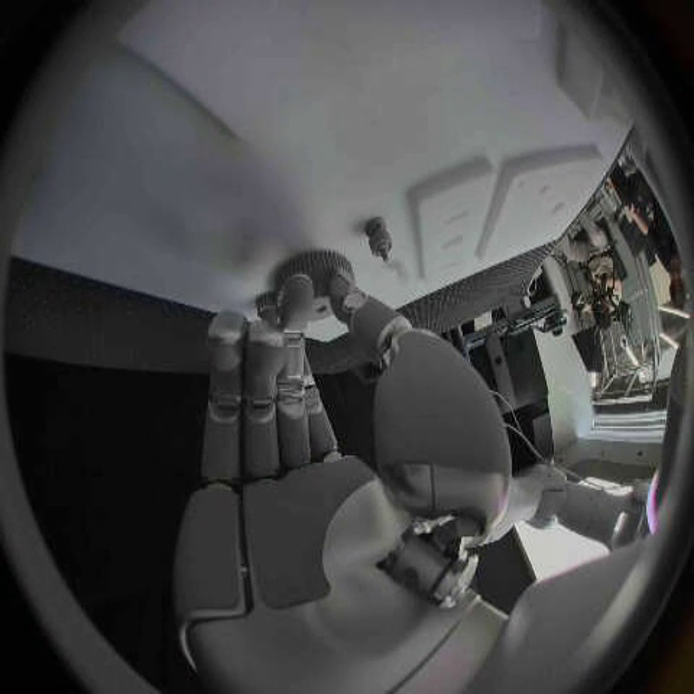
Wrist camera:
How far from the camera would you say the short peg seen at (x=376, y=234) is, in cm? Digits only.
10.4
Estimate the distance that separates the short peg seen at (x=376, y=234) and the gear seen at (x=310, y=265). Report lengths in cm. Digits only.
4.3
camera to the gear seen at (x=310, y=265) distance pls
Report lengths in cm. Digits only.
11.8
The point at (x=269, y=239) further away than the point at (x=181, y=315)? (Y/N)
N
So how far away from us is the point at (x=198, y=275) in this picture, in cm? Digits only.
10.0
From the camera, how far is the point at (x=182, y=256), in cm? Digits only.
8.3
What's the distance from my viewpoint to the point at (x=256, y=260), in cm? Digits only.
11.0
